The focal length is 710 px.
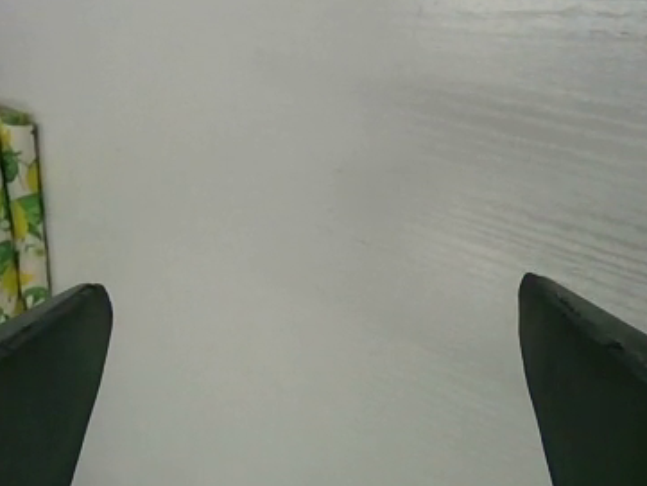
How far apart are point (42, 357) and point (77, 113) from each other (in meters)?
0.28

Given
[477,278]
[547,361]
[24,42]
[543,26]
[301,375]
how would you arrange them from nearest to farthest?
[547,361] < [543,26] < [477,278] < [301,375] < [24,42]

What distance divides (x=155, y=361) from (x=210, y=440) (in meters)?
0.05

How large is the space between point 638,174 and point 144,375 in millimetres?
295

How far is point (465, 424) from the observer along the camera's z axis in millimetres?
247

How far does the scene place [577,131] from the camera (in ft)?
0.63

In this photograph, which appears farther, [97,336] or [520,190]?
[520,190]

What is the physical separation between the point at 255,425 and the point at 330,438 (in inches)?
1.99

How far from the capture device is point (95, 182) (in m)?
0.38

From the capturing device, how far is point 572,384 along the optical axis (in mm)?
117

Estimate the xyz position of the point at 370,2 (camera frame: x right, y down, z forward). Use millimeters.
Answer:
(15, -78, 227)

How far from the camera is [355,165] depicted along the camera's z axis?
24.9cm

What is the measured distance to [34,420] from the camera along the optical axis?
4.51 inches

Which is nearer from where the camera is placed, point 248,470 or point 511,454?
point 511,454

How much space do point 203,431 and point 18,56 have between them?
236mm

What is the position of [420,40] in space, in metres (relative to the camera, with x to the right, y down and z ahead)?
(0.030, -0.063, 0.217)

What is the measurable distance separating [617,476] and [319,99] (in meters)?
0.18

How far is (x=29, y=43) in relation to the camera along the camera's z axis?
0.39 m

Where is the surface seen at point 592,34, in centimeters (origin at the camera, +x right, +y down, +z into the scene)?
(7.0, -5.4, 18.1)

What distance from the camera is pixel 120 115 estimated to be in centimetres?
34.5

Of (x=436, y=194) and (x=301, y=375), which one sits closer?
(x=436, y=194)

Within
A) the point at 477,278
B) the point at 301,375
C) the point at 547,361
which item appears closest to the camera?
the point at 547,361

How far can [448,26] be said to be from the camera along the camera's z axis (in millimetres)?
209
